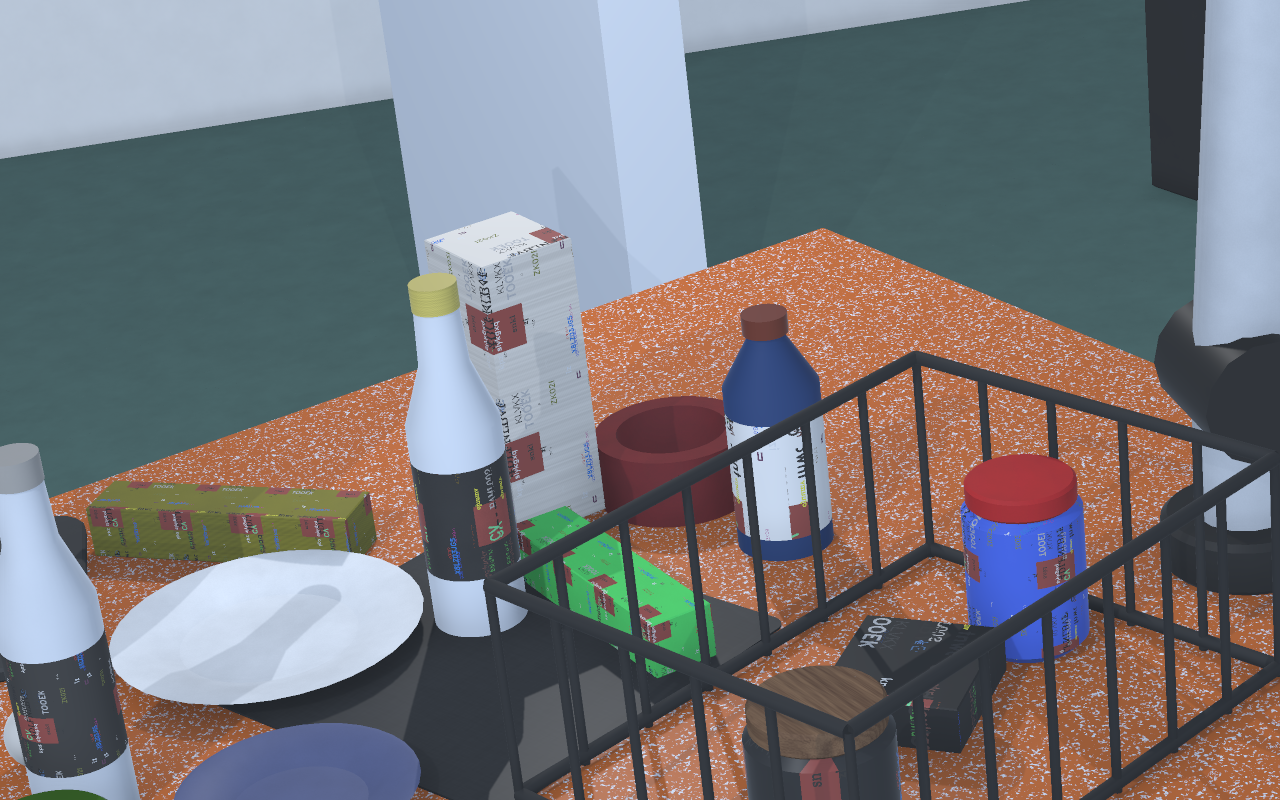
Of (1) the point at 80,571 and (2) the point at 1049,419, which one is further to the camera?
(2) the point at 1049,419

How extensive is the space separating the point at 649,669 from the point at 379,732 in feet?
0.564

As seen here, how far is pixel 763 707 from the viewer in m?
1.533

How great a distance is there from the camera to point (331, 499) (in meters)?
1.971

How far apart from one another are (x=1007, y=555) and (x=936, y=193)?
266.1cm

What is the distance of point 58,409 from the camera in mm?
3949

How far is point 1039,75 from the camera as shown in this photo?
4.770m

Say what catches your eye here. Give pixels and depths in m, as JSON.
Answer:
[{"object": "box", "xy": [608, 590], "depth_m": 1.806}, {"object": "plate", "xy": [266, 627], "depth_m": 1.882}]

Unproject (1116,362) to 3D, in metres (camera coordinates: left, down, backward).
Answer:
(-0.347, -0.027, -2.125)

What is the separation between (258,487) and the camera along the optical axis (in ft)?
6.566

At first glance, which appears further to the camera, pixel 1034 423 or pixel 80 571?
pixel 1034 423

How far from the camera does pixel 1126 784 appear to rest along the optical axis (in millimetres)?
1603

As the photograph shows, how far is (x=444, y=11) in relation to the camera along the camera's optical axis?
374.2 cm

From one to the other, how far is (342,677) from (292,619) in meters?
0.111

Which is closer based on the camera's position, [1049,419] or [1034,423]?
[1049,419]

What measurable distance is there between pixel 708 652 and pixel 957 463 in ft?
1.086

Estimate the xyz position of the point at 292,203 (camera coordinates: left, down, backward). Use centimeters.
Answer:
(54.7, -31.0, -460.0)

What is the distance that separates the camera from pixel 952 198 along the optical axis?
169.45 inches
